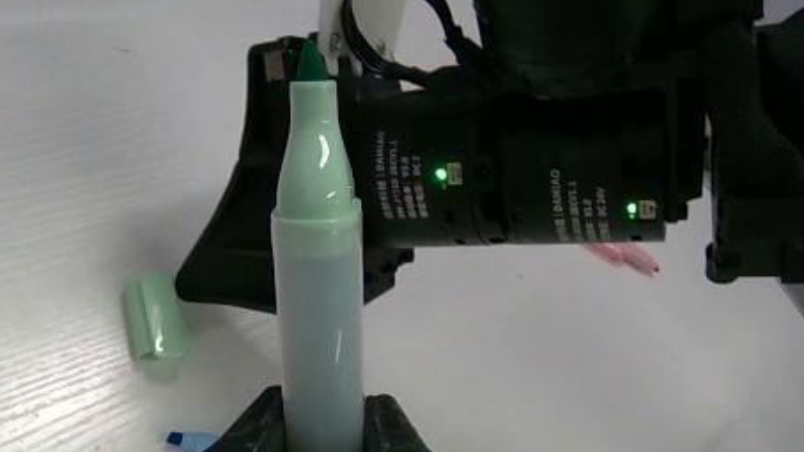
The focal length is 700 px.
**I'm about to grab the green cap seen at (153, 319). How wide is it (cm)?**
It's about 2.3 cm across.

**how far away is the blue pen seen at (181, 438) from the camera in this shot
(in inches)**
Close to 11.5 in.

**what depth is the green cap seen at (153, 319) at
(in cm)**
That's 30.8 cm.

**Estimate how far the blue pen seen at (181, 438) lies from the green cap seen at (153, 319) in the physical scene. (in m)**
Straight line: 0.055 m.

